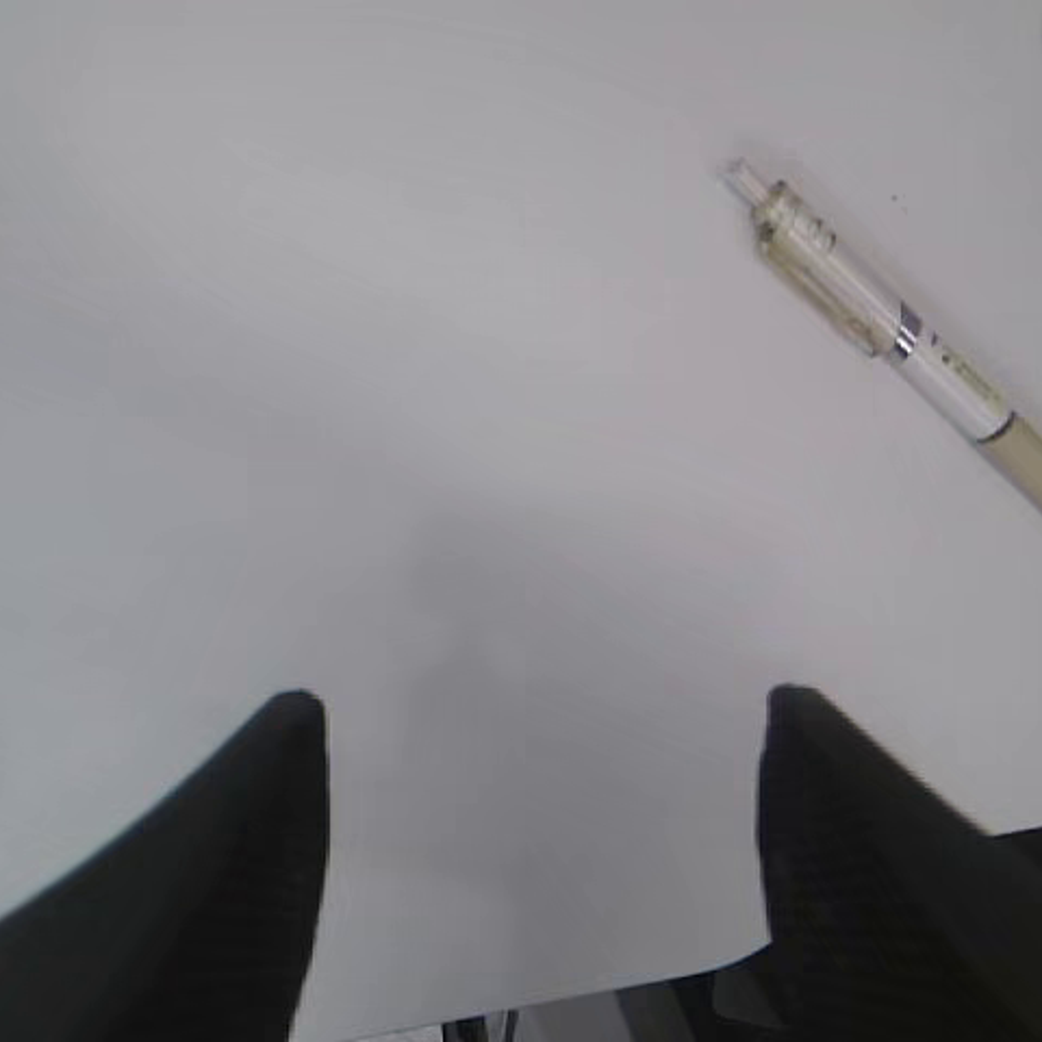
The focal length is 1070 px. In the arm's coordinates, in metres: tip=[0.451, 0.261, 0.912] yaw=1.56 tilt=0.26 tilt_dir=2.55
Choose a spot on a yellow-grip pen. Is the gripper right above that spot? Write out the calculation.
Yellow-grip pen: at (928, 365)
Spot straight below the gripper: (453, 517)
Gap right in the picture ~ 0.119 m
Gap up in the picture ~ 0.038 m
Picture right, in the arm's axes = (cos(yaw), sin(yaw)) = (cos(1.56), sin(1.56)) = (0.011, 1.000)
Picture up, in the arm's axes = (-sin(yaw), cos(yaw)) = (-1.000, 0.011)
Move = gap right * picture right + gap up * picture up = 0.119 * (0.011, 1.000) + 0.038 * (-1.000, 0.011) = (-0.037, 0.119) m
New position = tip + move = (0.451, 0.261) + (-0.037, 0.119) = (0.414, 0.380) m
Length of the move = sqrt((-0.037)**2 + 0.119**2) = 0.125 m
Lined up (within 0.02 m)? 0.125 >= 0.02, so no
